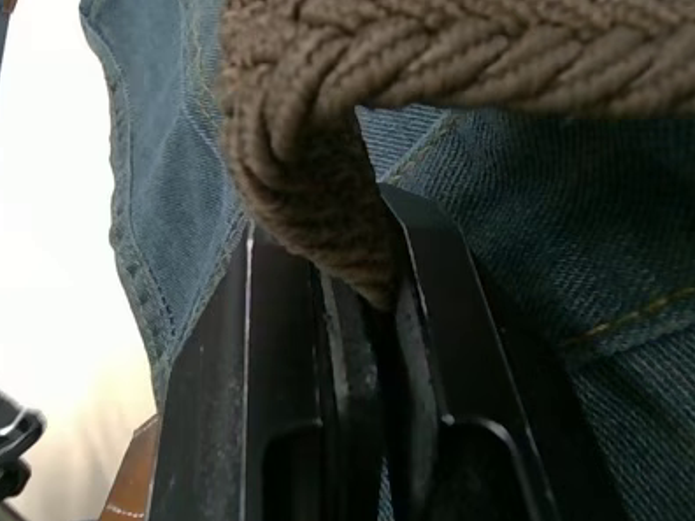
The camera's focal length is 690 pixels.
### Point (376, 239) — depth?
6.5 cm

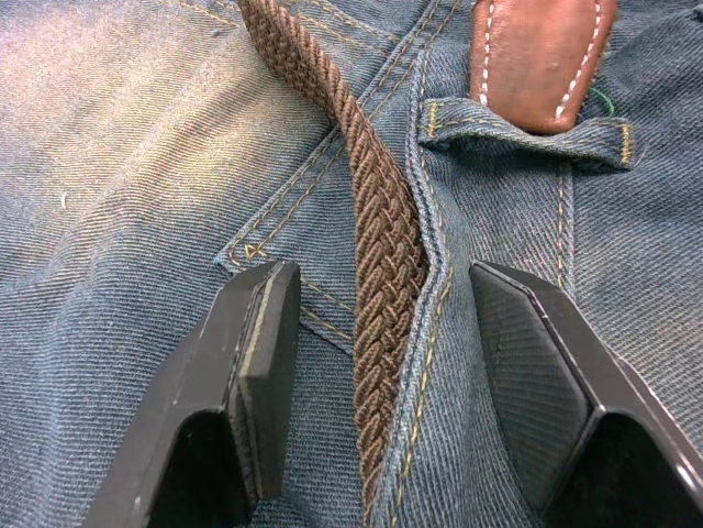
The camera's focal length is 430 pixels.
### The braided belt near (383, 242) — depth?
8.6 cm

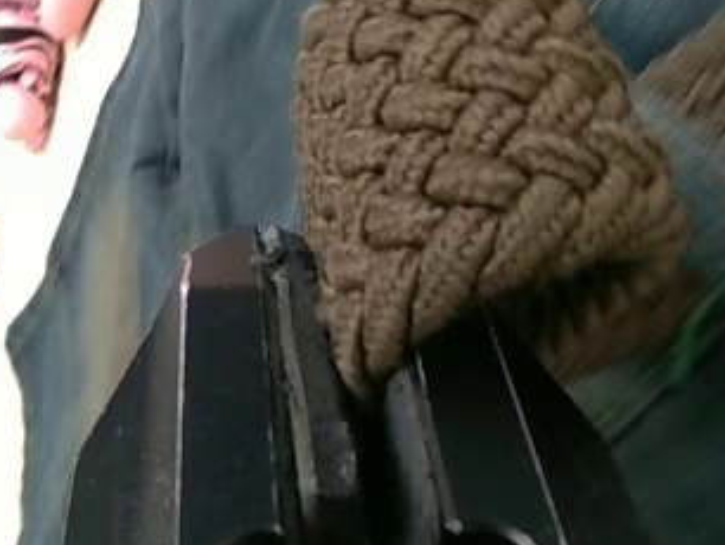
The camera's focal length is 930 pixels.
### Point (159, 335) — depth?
7.0 cm

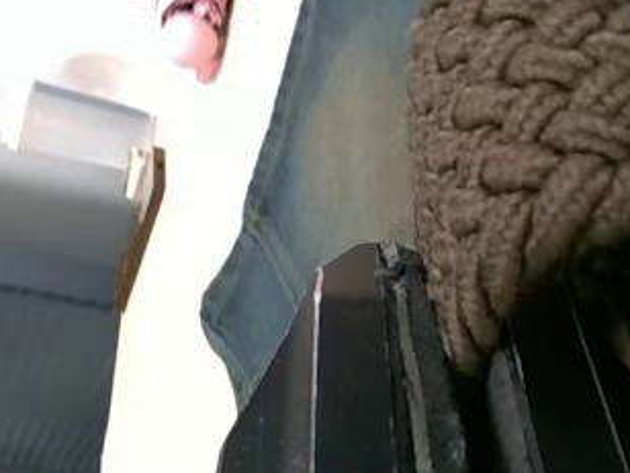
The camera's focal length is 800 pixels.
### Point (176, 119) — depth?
78.4 cm

